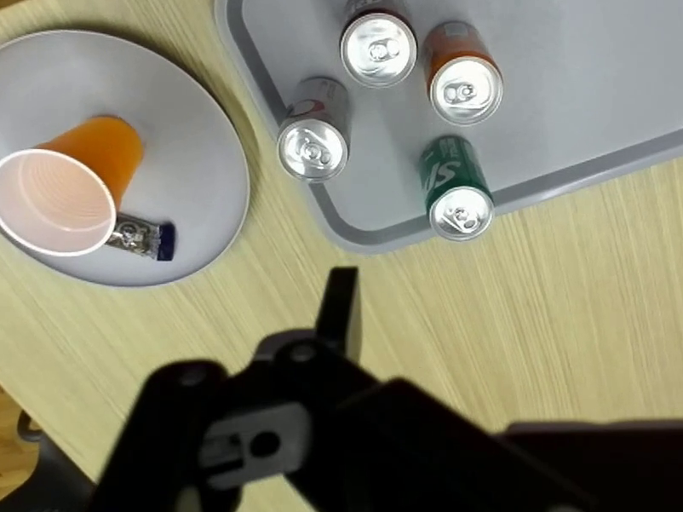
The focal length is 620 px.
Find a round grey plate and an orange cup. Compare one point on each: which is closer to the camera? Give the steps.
Round grey plate: pixel (62, 77), depth ≈ 54.5 cm
Orange cup: pixel (59, 183), depth ≈ 49.4 cm
Compare the depths: 49.4 < 54.5
Closer to the camera: orange cup
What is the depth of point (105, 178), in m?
0.489
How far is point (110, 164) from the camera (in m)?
0.503
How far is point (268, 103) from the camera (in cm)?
55.4
